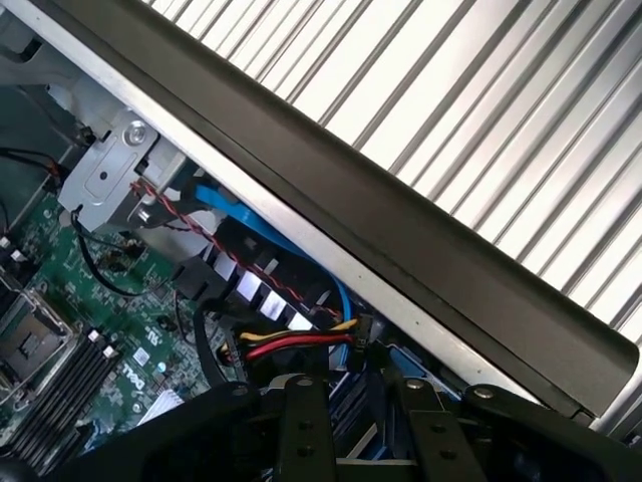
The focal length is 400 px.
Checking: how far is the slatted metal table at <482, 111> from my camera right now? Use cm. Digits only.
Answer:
33.3
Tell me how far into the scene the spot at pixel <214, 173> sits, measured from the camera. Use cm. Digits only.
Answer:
18.1
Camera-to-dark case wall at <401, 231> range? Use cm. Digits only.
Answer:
15.7
